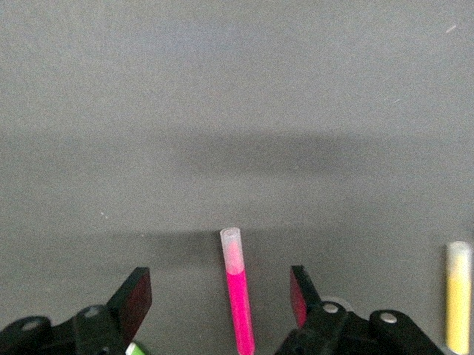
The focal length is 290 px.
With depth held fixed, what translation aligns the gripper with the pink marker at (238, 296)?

Right by 0.010 m, down by 0.041 m

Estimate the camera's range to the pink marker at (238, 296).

0.239 m

